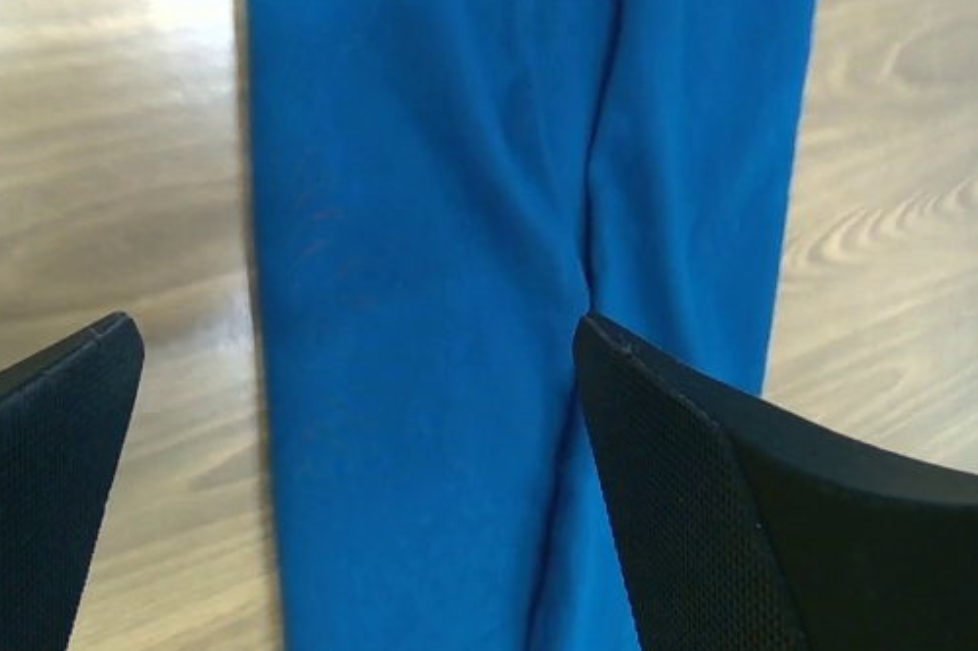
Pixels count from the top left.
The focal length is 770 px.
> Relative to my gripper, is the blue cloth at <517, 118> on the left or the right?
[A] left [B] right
B
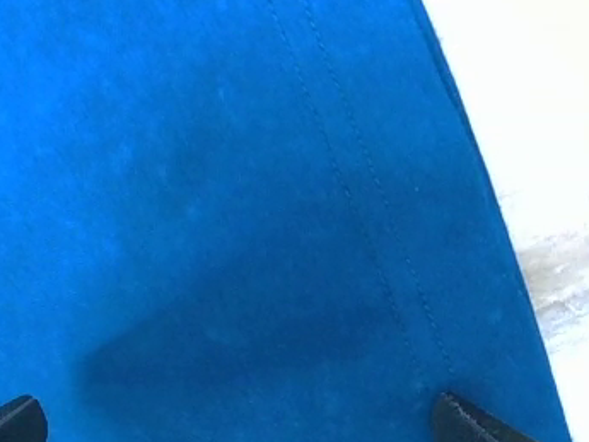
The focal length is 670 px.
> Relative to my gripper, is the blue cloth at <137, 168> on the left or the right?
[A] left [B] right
A
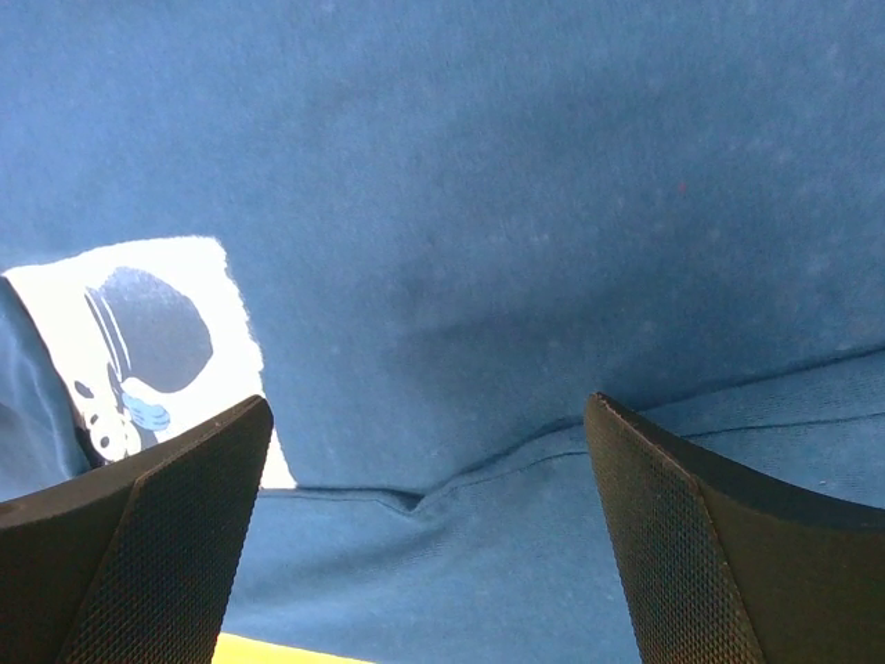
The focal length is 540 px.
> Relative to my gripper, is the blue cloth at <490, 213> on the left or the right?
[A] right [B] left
A
